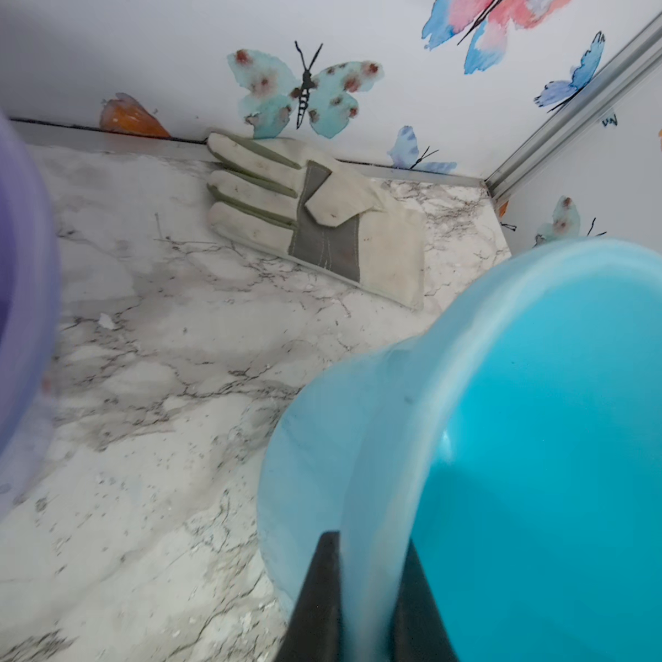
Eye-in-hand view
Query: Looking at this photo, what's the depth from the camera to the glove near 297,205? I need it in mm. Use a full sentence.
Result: The camera is separated from the glove near 297,205 by 376 millimeters.
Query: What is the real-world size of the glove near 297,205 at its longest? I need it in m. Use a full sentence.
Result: The object referred to as the glove near 297,205 is roughly 0.245 meters long.
